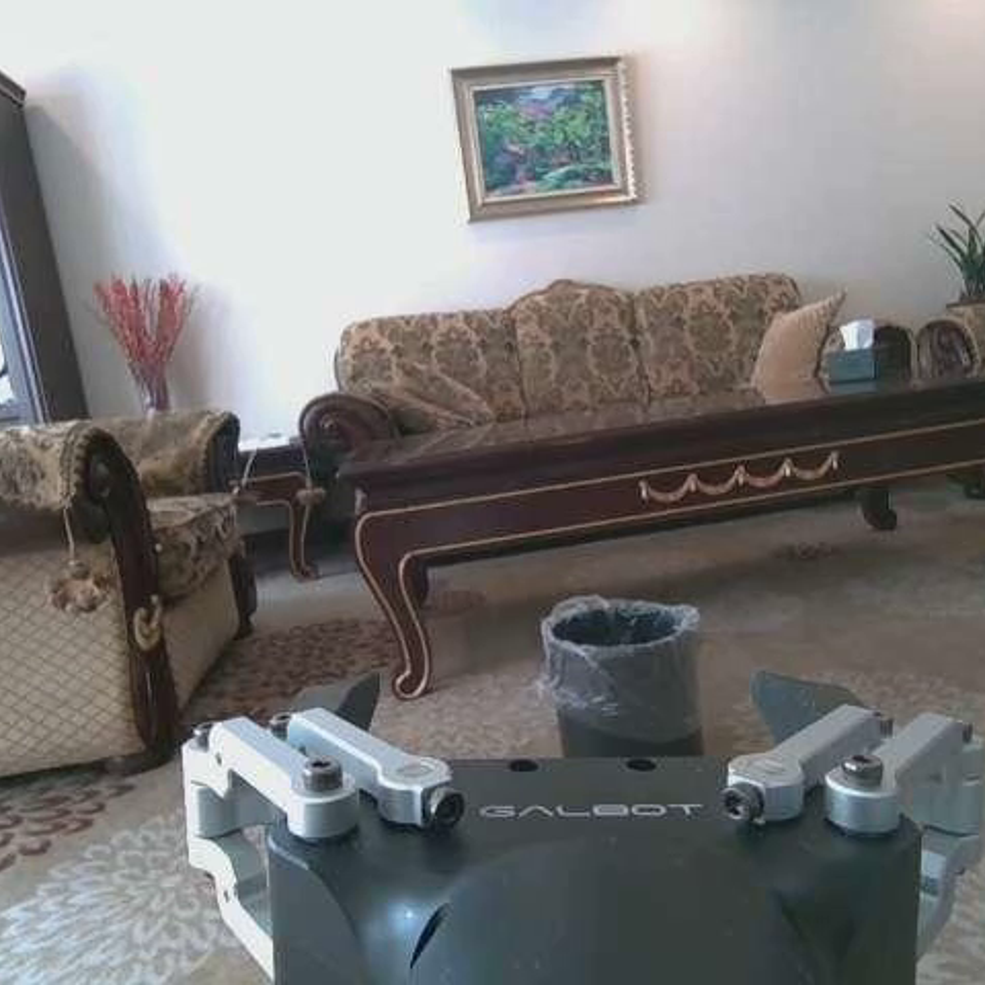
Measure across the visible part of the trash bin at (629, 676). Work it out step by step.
Actual span ~ 21.3 cm
Edges: (545, 678), (695, 675)
Apparent span = sqrt((695 - 545)**2 + (678 - 675)**2) = 150 px
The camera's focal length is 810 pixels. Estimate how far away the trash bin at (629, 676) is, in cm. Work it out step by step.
Depth = focal length * actual span / apparent span = 810 * 21.3 / 150 = 115.0 cm
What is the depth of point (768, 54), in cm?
372.3
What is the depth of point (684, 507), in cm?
172.4
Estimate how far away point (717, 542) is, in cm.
272.9
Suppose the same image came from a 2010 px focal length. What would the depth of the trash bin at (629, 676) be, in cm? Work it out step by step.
Depth = focal length * actual span / apparent span = 2010 * 21.3 / 150 = 285.4 cm
